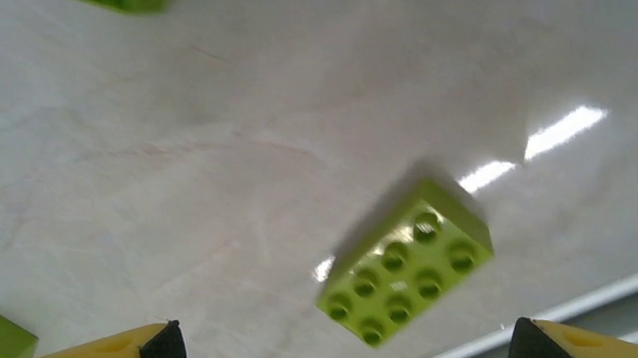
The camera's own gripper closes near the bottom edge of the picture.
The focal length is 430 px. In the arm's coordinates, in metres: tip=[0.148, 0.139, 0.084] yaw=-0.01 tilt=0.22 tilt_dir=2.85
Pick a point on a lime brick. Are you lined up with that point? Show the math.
Lime brick: at (406, 260)
Going straight down, the gripper lands at: (387, 199)
Error right in the picture ≈ 0.009 m
Error up in the picture ≈ -0.013 m
Picture right, in the arm's axes = (cos(yaw), sin(yaw)) = (cos(-0.01), sin(-0.01)) = (1.000, -0.010)
Picture up, in the arm's axes = (-sin(yaw), cos(yaw)) = (0.010, 1.000)
Move = error right × picture right + error up × picture up = 0.009 × (1.000, -0.010) + (-0.013) × (0.010, 1.000) = (0.009, -0.013) m
Goal = tip + move = (0.148, 0.139) + (0.009, -0.013) = (0.157, 0.126) m
Distance to move = √(0.009² + (-0.013)²) = 0.016 m
Lined up (within 0.02 m)? 0.016 < 0.02, so yes
